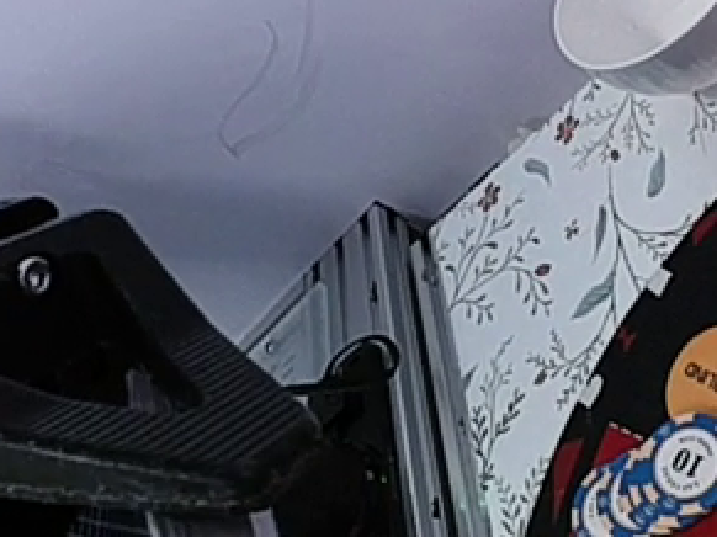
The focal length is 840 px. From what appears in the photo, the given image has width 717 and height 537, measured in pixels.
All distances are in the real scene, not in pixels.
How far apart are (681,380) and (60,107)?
41.4cm

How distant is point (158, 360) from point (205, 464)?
0.030m

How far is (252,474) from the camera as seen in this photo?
8.8cm

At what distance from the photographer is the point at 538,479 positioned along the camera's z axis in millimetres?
367

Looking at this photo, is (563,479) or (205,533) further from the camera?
(563,479)

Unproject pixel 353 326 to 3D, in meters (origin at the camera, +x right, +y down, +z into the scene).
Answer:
(-0.003, 0.038, 0.558)

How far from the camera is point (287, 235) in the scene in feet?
2.031

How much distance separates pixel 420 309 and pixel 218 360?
40.3 centimetres

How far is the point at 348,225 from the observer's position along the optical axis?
0.618 meters

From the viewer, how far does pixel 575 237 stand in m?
0.416

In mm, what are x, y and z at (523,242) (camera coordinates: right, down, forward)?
(89, -14, 449)

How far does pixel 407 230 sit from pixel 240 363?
48.6 cm

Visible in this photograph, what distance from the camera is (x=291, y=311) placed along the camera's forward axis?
25.25 inches

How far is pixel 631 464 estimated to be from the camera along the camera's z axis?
312 mm

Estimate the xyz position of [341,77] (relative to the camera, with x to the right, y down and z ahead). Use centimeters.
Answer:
(-1.2, -12.1, 52.6)

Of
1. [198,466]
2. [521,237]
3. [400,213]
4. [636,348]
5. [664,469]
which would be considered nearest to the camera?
[198,466]

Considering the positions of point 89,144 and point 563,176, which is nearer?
point 563,176

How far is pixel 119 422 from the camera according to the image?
0.316 ft

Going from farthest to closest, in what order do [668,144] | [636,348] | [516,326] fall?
[516,326] → [668,144] → [636,348]

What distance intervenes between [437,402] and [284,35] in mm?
239

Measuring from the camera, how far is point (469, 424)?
424 mm

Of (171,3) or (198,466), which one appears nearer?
(198,466)

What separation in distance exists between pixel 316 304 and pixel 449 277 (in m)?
0.148
